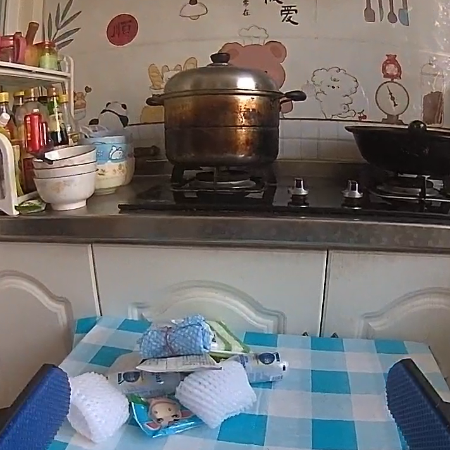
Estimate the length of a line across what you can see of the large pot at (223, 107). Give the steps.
Actual size ≈ 27.0 cm
Edges: (163, 89), (278, 148)
Size in the image = √((278 - 163)² + (148 - 89)²) = 129 px
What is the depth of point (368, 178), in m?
0.926
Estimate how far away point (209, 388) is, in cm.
43.6
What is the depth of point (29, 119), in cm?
75.4
